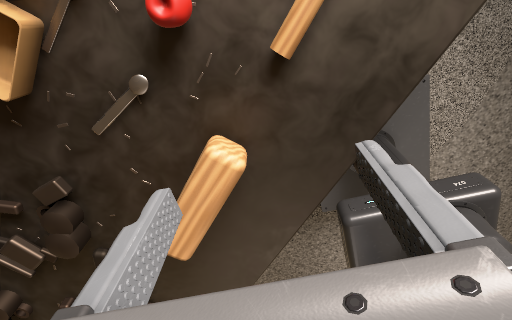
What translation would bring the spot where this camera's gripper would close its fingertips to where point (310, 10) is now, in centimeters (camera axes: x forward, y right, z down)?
(23.1, 7.1, -21.6)

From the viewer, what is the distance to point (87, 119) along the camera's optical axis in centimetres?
49.8

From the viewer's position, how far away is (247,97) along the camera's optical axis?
1.560 ft

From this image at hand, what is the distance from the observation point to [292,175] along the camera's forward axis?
54.4 cm

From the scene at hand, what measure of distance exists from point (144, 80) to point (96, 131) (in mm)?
138

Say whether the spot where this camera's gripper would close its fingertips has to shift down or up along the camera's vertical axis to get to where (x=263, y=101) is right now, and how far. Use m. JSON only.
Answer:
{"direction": "up", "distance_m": 0.111}

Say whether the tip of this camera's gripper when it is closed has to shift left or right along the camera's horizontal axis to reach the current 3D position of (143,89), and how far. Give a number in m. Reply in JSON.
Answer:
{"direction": "left", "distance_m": 0.187}

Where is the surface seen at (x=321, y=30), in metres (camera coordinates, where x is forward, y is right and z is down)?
(0.427, 0.099, -0.196)

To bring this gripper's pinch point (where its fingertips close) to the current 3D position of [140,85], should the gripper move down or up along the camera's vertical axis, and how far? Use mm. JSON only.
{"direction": "up", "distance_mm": 132}

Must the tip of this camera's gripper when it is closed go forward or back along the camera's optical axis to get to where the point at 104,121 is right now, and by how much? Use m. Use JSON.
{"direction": "forward", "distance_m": 0.339}

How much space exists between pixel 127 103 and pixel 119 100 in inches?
0.53

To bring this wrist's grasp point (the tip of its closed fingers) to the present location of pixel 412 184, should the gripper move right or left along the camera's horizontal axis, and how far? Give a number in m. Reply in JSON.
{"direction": "right", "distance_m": 0.053}

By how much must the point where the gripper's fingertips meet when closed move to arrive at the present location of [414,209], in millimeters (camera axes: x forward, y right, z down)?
(-62, 48, 4)

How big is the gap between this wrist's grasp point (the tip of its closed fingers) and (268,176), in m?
0.39

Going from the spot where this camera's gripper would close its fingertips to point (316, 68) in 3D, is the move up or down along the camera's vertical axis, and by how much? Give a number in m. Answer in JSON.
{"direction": "up", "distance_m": 0.158}

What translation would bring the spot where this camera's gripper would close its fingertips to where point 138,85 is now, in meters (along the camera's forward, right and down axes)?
(0.301, -0.193, -0.132)

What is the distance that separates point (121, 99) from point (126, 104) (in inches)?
0.43

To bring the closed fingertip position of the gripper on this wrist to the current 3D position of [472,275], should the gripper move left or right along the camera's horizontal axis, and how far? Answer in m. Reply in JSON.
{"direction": "right", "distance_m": 0.038}

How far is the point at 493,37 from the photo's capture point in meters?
1.20

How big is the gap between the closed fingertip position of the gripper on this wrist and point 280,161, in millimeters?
379
